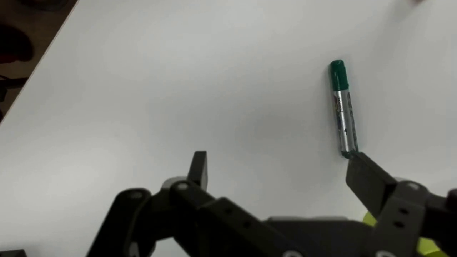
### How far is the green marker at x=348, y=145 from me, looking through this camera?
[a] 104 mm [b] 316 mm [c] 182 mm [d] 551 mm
[b] 316 mm

